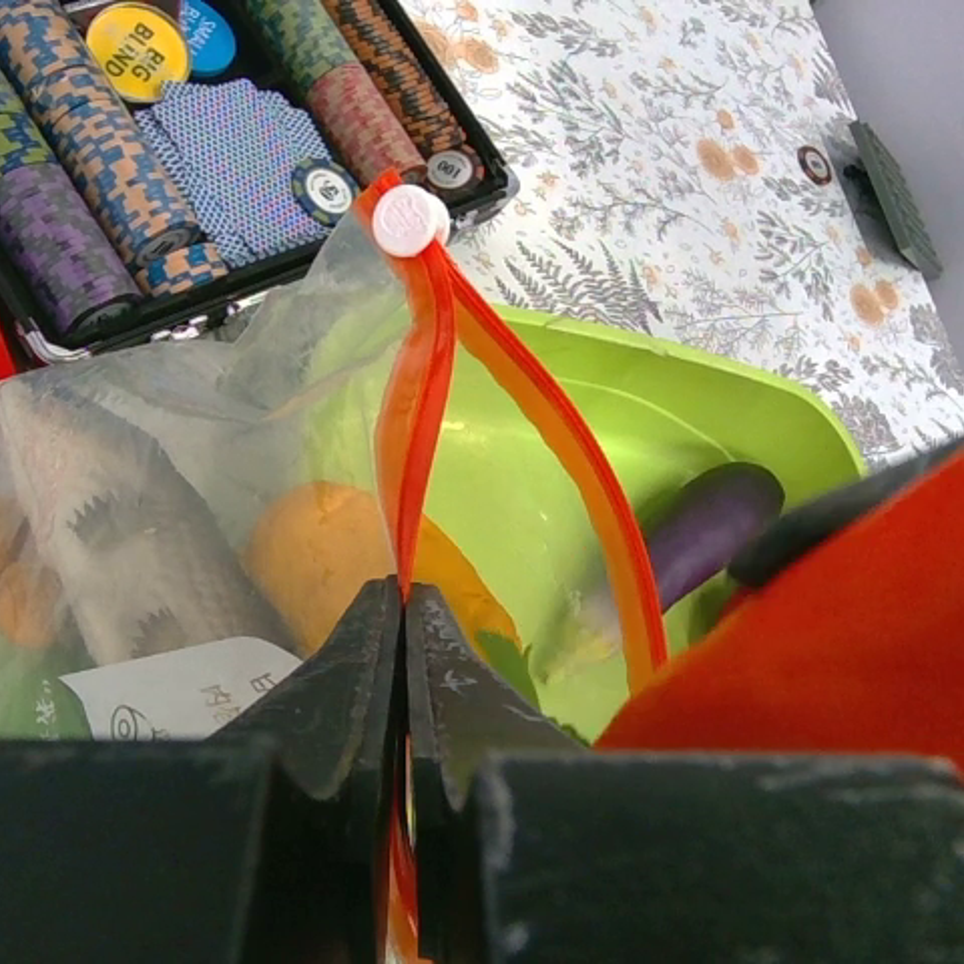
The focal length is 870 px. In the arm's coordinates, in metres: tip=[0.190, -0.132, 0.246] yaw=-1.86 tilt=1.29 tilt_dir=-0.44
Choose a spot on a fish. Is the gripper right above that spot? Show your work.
Fish: pixel (129, 537)
Where the gripper would land: (128, 734)
Gap right in the picture ≈ -0.031 m
Gap up in the picture ≈ 0.036 m
Picture right, in the arm's axes = (cos(yaw), sin(yaw)) = (cos(-1.86), sin(-1.86)) = (-0.285, -0.958)
Picture up, in the arm's axes = (-sin(yaw), cos(yaw)) = (0.958, -0.285)
Move = gap right × picture right + gap up × picture up = -0.031 × (-0.285, -0.958) + 0.036 × (0.958, -0.285) = (0.043, 0.019) m
Target = tip + move = (0.190, -0.132) + (0.043, 0.019) = (0.233, -0.113) m
Length of the move = √(0.043² + 0.019²) = 0.047 m
Lined up (within 0.02 m)? 0.047 ≥ 0.02, so no
